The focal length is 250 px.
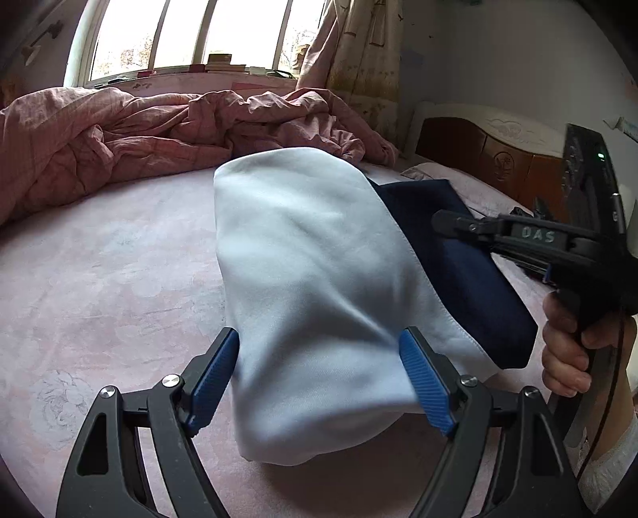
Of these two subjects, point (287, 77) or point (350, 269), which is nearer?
point (350, 269)

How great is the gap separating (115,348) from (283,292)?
0.474 feet

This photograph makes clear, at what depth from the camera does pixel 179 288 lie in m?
0.194

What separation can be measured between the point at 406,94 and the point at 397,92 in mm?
368

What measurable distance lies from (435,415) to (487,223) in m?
0.115

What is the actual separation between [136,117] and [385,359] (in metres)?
0.689

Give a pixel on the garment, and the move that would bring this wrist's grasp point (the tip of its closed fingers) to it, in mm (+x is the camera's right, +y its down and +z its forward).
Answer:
[319, 279], offset (1, -28, -15)

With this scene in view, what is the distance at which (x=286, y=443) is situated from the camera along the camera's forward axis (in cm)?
8.1

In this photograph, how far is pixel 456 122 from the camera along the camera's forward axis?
1.104 metres

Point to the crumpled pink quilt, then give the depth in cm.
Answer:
[160,132], 46.9 cm

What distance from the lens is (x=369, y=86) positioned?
1.045m

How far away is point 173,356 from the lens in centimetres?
14.1

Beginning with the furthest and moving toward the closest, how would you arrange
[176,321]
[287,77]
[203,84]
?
[287,77] → [203,84] → [176,321]

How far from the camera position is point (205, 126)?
525 mm

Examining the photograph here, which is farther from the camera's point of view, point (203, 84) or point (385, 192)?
point (203, 84)

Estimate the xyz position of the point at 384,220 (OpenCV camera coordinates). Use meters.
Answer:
(0.041, -0.027, 0.141)

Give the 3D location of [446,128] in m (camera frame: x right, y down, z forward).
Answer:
(0.794, -0.845, 1.181)

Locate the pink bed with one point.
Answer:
[100,279]

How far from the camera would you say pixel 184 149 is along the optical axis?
479mm

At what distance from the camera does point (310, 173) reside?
163 mm
